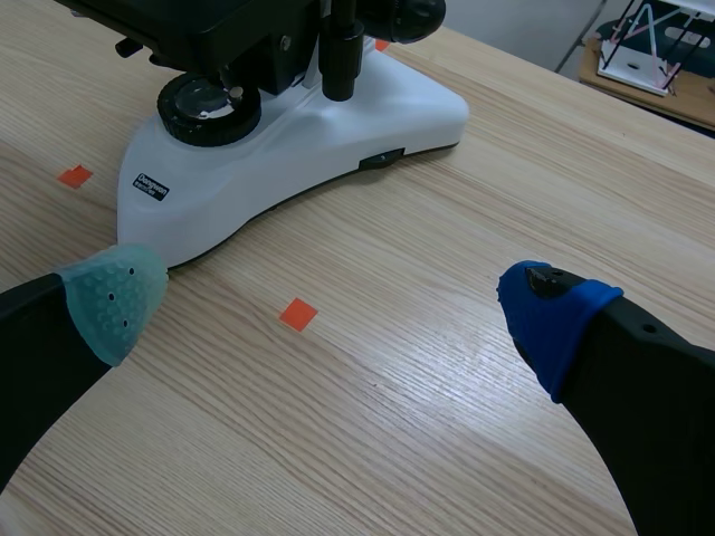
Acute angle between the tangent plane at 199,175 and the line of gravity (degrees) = 61
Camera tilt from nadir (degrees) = 31
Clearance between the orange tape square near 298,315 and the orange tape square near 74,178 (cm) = 19.7
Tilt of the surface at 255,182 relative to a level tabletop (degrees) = 85
